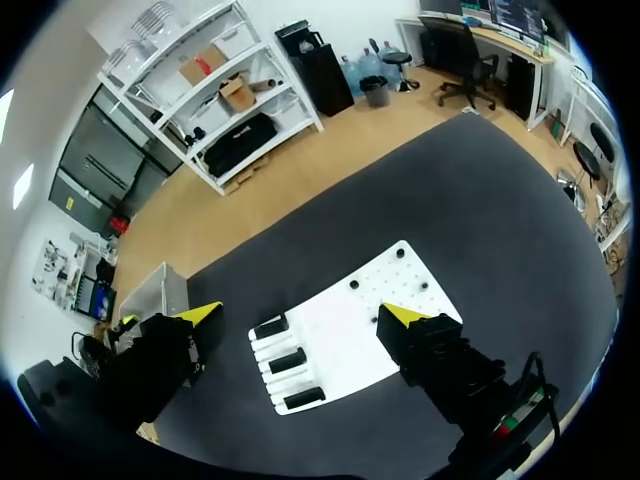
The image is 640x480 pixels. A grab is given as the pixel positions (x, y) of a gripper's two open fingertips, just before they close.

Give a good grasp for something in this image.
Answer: [[272, 317], [280, 340]]

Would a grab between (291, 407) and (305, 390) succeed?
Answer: No

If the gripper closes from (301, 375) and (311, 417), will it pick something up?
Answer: Yes

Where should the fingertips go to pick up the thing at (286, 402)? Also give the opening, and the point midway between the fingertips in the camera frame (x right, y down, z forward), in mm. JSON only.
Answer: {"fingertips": [[303, 383], [314, 408]], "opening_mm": 44, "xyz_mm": [2, 230, 234]}

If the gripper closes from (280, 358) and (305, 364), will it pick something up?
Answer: No

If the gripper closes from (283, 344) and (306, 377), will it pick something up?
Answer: Yes

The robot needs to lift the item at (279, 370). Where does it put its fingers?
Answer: [[286, 349], [298, 374]]

